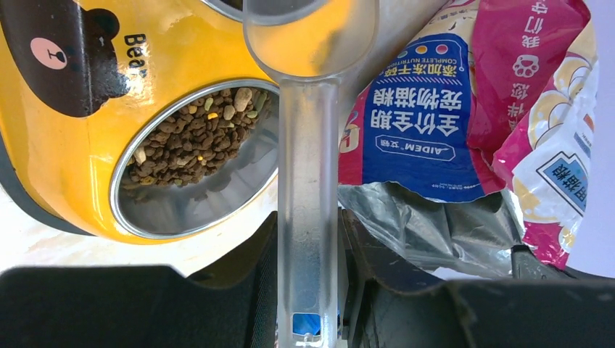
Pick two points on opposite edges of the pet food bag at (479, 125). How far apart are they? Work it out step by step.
Real span ≈ 23.2 cm
Edges: (350, 114), (593, 136)
Span in pixels = √((593 - 350)² + (136 - 114)²) = 244 px
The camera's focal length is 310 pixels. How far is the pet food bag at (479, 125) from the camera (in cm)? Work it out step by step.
Depth = focal length · real span / span in pixels = 310 · 23.2 / 244 = 29.5 cm
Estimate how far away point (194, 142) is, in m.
0.217
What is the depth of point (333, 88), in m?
0.128
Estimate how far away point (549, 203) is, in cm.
27.3
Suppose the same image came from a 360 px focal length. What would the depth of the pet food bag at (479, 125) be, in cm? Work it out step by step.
Depth = focal length · real span / span in pixels = 360 · 23.2 / 244 = 34.2 cm
